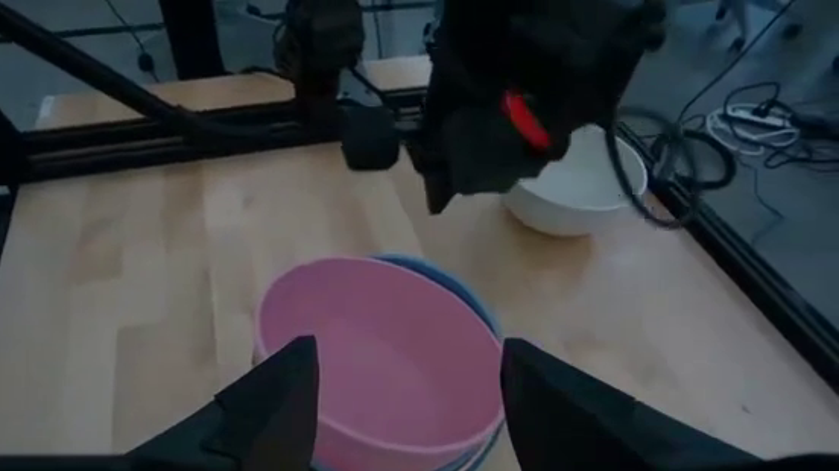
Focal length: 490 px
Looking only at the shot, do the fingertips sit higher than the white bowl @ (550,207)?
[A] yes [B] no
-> B
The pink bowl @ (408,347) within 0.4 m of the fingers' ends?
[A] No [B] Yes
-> B
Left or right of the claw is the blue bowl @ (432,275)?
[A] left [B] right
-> B
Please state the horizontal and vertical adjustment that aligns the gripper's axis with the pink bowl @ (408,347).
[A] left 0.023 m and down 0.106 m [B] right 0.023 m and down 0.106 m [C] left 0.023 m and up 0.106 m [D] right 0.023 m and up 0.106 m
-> B
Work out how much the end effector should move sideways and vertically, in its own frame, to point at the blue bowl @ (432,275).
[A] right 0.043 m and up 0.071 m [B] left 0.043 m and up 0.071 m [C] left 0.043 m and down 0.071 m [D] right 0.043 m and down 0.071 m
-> D
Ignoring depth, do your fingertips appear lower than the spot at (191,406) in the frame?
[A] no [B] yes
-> A
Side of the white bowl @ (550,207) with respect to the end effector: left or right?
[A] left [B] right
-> B
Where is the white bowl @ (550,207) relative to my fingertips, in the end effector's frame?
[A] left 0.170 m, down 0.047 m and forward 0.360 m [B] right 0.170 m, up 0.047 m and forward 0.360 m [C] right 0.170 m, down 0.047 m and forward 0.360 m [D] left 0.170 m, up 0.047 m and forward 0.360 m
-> C
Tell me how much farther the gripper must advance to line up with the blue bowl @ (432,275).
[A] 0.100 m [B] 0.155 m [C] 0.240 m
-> C
